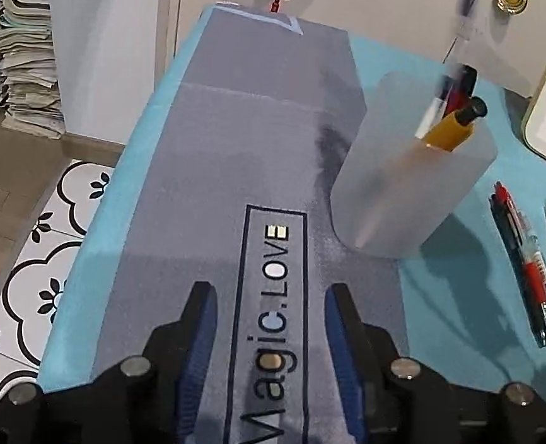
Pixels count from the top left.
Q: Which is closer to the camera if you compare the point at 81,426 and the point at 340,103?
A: The point at 81,426
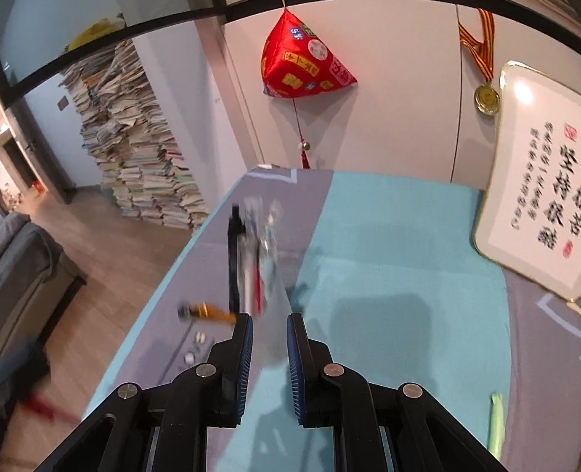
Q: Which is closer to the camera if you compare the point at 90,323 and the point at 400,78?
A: The point at 400,78
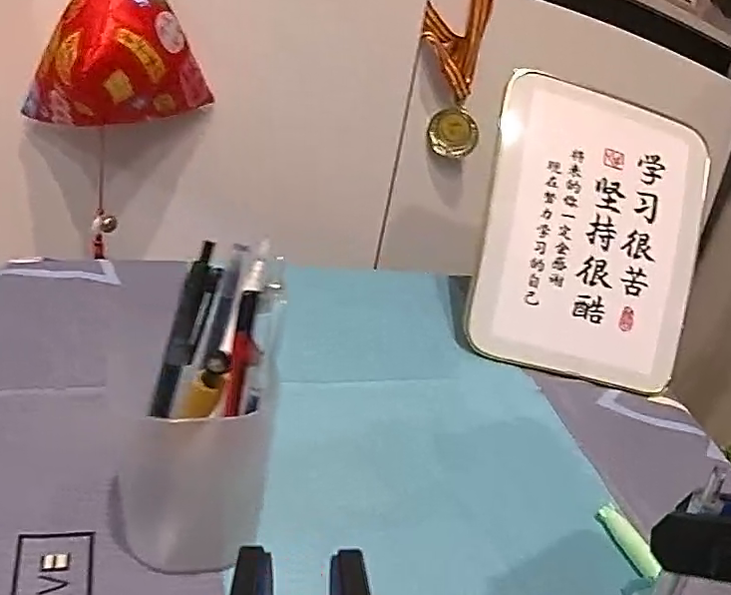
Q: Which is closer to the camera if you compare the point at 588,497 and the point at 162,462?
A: The point at 162,462
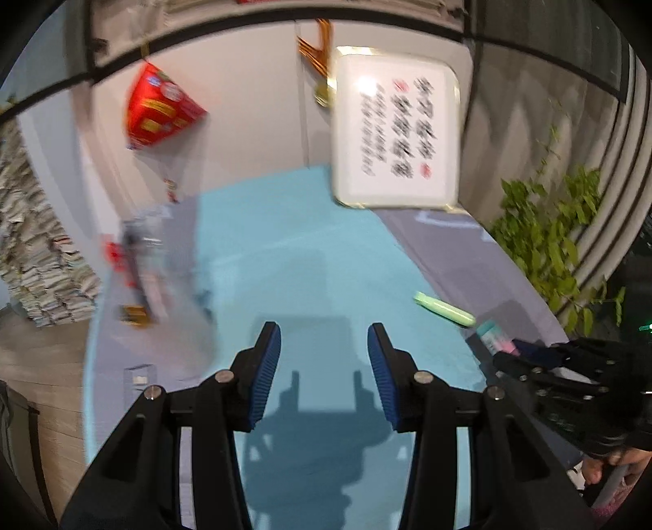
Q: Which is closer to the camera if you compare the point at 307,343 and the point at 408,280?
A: The point at 307,343
